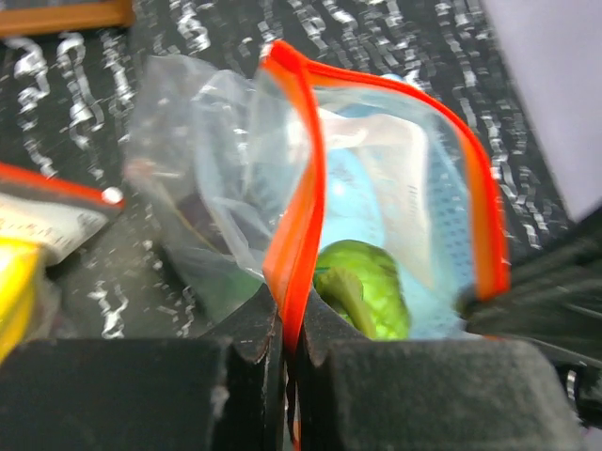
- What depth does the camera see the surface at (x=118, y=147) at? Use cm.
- It's about 36.4 centimeters away.
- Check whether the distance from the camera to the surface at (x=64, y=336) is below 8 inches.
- no
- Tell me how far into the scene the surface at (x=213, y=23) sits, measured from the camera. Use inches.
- The camera is 16.9 inches from the surface at (x=213, y=23).
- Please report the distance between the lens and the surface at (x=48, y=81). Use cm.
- Its depth is about 34.8 centimeters.
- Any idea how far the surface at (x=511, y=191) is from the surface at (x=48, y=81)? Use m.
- They're about 0.635 meters apart.
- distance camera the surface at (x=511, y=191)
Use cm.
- It's roughly 58.6 centimeters from the lens.
